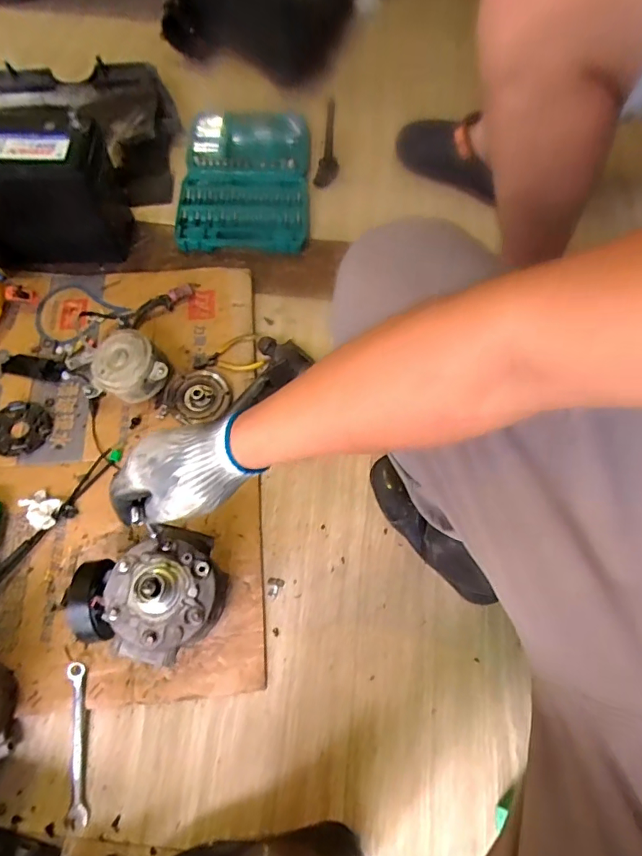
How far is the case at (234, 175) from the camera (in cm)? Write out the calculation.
Edge pixels: (244, 112), (244, 250)
Physical size ~ 28.4 cm
Size in pixels = 250 - 112 = 138 px
Focal length ~ 480 px
Distance = focal length * physical size / size in pixels = 480 * 28.4 / 138 = 98.8 cm
